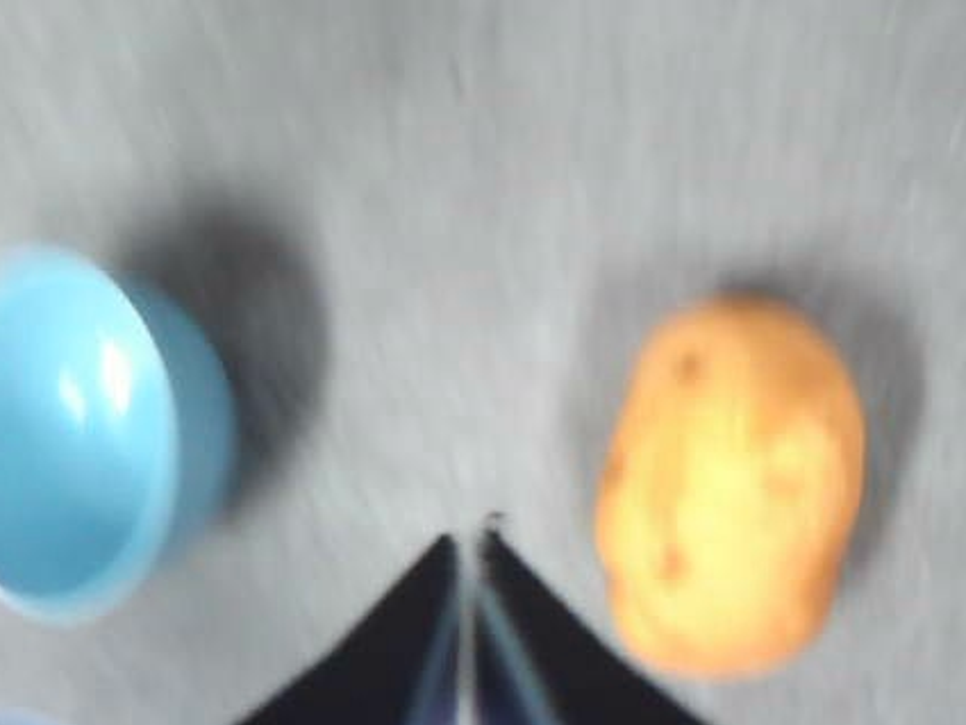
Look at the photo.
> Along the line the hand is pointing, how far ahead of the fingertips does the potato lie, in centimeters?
Along the tool axis, the potato sits beyond the tool tip by 9.4 cm.
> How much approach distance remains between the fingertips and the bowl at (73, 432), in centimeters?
Only counting the approach direction, the bowl is forward of the fingertip plane by 25.0 cm.
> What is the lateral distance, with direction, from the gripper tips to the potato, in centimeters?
The lateral offset of the potato from the gripper fingertips is 5.9 cm to the right.
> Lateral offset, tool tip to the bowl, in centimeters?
Centering the tool tip on the bowl calls for a sideways translation of 15.7 cm to the left.
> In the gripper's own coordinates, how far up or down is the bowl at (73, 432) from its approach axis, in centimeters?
The up/down offset of the bowl at (73, 432) from the tool axis, in the gripper's own frame, is 10.0 cm down.
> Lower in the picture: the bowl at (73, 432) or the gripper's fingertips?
In the picture, the gripper's fingertips appear lower than the bowl at (73, 432).
